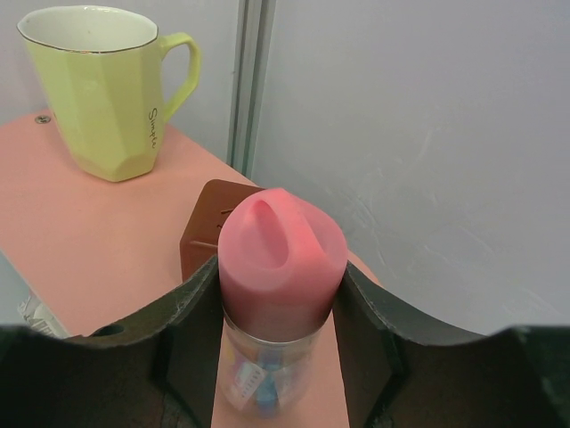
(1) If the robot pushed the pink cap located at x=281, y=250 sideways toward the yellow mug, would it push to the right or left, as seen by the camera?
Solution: Left
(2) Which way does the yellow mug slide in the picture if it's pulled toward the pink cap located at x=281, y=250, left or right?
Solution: Right
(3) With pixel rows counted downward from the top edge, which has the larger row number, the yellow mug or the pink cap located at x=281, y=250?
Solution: The pink cap
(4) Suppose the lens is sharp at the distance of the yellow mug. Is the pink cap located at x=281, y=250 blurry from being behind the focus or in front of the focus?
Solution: In front of the focus
